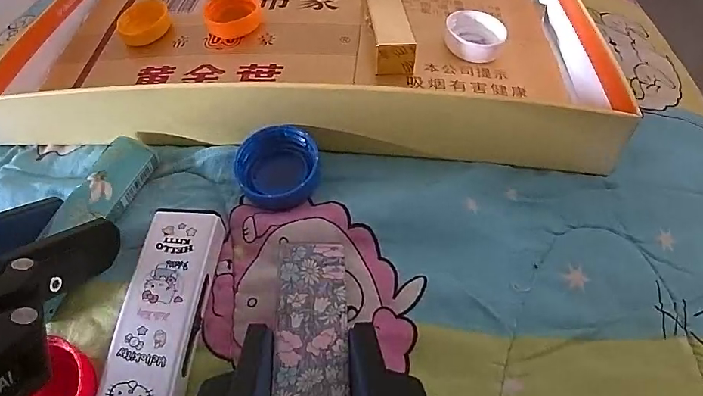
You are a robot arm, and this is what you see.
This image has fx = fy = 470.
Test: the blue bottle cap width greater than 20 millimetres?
yes

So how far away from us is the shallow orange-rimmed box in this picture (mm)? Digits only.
170

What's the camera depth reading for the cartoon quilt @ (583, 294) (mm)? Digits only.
135

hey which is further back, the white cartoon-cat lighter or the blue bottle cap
blue bottle cap

